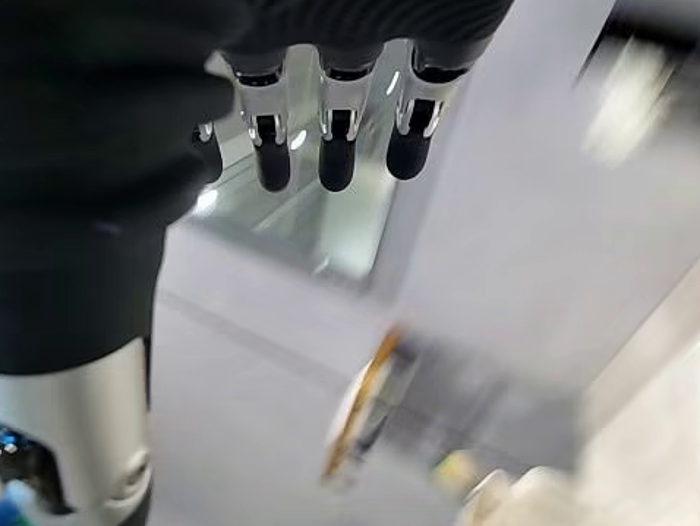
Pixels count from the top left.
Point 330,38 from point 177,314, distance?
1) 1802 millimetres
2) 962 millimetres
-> 2) 962 millimetres
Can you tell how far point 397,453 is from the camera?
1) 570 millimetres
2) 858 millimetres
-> 2) 858 millimetres
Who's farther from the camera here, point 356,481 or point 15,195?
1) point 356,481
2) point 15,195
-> 1) point 356,481
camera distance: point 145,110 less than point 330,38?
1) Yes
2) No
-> 1) Yes
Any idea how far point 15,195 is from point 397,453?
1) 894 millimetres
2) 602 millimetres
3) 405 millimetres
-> 1) 894 millimetres
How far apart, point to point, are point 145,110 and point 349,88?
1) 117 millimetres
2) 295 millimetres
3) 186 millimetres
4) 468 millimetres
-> 1) 117 millimetres
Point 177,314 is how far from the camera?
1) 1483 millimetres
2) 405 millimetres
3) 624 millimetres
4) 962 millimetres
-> 4) 962 millimetres
